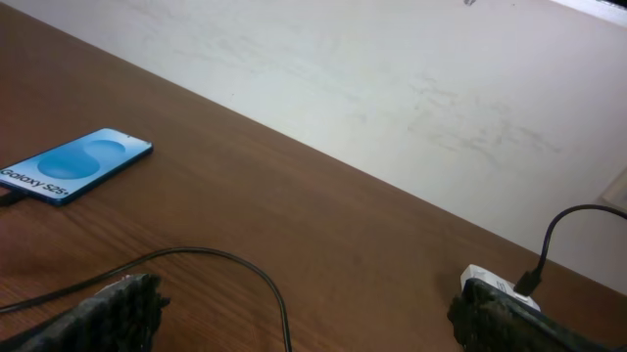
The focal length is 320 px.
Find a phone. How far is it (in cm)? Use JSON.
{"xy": [62, 172], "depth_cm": 34.6}
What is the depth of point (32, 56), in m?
0.584
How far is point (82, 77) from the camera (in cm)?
57.9
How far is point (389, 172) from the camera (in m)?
0.630
